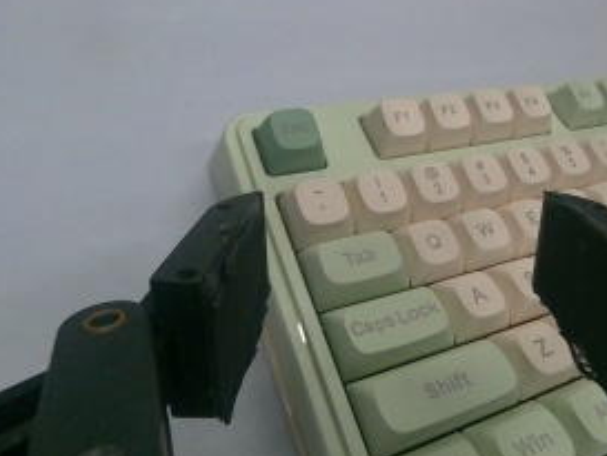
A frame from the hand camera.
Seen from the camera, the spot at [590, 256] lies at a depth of 3.1 in.
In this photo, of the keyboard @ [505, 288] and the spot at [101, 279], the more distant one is the spot at [101, 279].
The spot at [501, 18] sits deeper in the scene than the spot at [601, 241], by 8.4 in.
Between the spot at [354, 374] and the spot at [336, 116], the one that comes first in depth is the spot at [354, 374].
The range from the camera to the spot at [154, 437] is 2.0 in.
